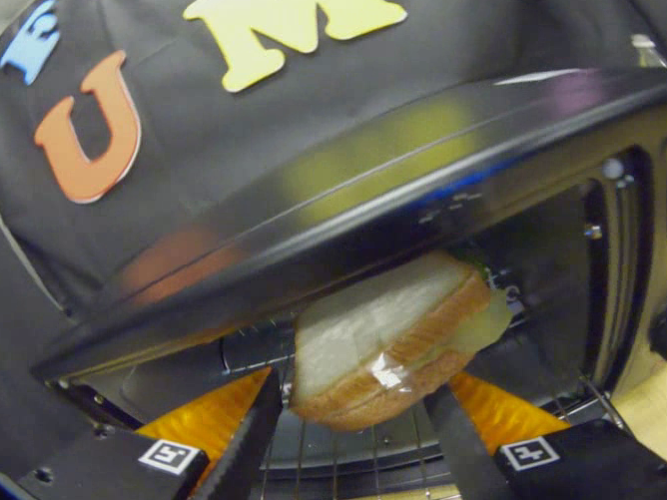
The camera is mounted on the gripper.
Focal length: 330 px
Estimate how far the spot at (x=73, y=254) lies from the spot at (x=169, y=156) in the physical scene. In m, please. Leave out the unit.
0.387
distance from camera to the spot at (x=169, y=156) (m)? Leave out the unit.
0.526
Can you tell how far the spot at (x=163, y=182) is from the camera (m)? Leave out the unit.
0.542
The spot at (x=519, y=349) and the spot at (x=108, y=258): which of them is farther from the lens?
spot at (x=108, y=258)
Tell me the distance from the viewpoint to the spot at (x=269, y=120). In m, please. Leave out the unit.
0.499
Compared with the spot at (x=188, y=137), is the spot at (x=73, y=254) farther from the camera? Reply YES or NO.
YES.
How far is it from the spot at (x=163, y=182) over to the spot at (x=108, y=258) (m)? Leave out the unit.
0.250
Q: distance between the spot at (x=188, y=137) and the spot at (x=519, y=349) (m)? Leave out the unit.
0.594
